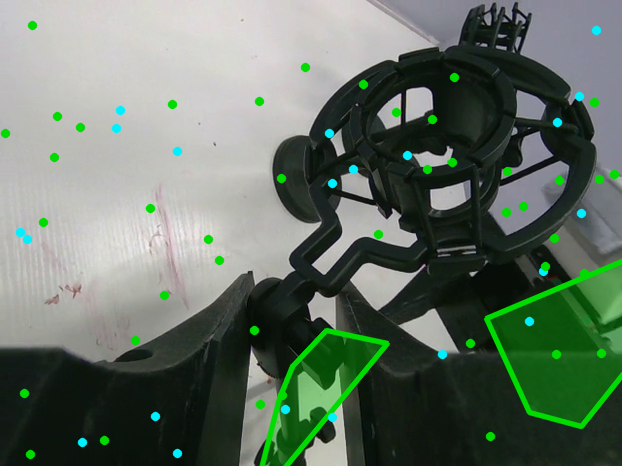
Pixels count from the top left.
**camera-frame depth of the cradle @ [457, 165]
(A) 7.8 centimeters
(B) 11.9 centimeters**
(B)

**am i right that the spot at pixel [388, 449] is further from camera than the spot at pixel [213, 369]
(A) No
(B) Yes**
(A)

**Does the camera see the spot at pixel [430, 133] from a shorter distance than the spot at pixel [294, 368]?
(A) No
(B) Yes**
(A)

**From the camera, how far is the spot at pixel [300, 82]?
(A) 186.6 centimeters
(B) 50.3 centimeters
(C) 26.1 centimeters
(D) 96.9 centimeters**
(B)

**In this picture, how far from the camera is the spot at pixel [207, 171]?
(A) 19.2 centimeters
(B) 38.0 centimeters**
(B)

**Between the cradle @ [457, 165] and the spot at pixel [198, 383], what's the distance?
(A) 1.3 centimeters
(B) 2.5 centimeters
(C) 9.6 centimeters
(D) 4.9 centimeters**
(C)

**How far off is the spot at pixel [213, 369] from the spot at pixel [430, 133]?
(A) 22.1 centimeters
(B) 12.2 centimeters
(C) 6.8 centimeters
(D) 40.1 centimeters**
(B)

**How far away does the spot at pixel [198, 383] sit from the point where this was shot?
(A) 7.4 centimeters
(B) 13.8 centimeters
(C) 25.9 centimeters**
(A)

